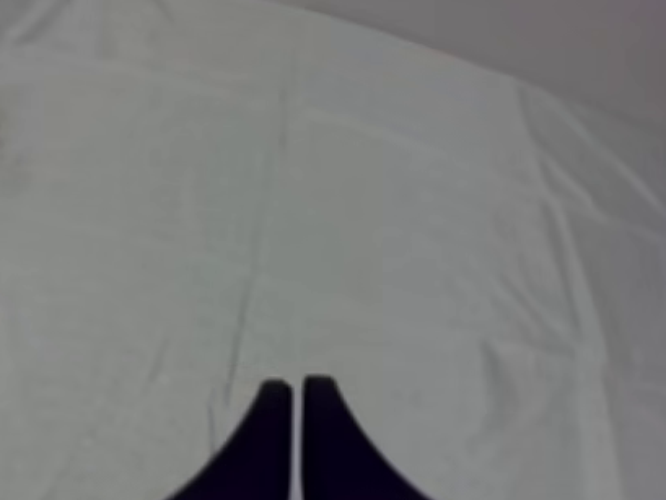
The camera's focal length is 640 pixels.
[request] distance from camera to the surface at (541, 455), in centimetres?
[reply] It's 30.8 centimetres away.
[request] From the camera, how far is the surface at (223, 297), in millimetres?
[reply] 334 millimetres.
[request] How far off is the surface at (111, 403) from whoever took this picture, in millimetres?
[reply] It's 273 millimetres away.
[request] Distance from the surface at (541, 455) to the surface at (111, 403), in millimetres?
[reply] About 217 millimetres.
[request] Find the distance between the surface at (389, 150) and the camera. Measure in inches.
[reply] Its depth is about 18.6 inches.
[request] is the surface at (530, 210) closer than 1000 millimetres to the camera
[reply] Yes.
